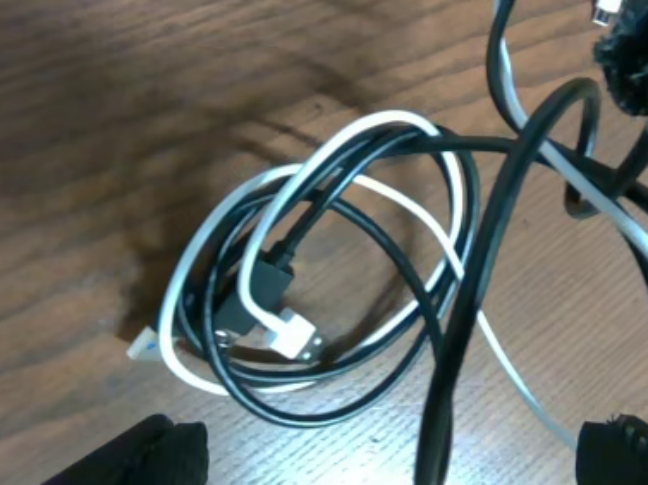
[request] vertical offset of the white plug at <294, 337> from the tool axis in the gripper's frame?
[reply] Down: 41 mm.
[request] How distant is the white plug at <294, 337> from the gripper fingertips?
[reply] 103 mm.
